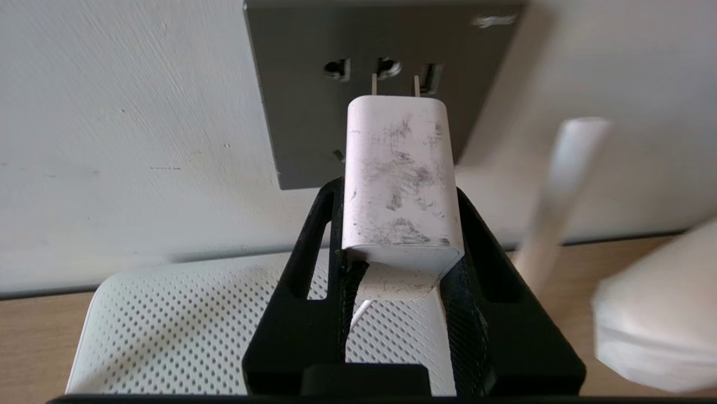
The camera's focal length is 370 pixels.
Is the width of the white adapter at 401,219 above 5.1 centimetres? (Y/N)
N
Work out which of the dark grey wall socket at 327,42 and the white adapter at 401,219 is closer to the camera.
the white adapter
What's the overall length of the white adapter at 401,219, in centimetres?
6.3 centimetres
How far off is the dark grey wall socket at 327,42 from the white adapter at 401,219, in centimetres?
6.5 centimetres
